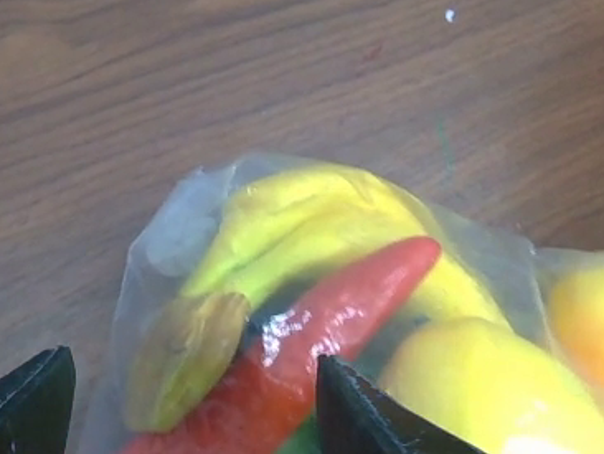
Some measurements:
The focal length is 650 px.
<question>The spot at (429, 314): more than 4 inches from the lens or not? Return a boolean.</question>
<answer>True</answer>
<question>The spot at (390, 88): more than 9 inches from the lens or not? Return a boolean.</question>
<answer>True</answer>
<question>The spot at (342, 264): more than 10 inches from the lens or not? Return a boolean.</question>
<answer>False</answer>
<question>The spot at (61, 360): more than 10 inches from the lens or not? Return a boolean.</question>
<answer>False</answer>
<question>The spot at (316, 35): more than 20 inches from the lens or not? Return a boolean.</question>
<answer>False</answer>
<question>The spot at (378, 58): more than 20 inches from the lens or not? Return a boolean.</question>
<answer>False</answer>
